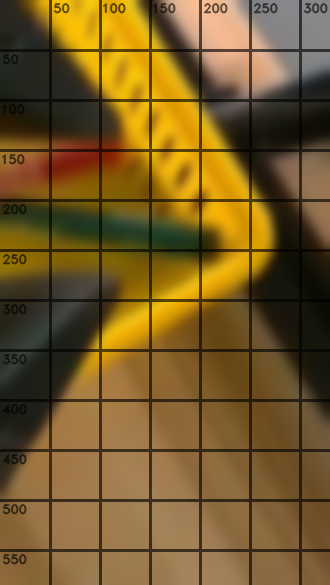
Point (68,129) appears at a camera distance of three inches.
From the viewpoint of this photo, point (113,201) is seven inches away.
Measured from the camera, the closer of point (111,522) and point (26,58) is point (26,58).
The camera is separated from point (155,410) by seven inches.
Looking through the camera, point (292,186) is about seven inches away.
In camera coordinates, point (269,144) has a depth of seven inches.
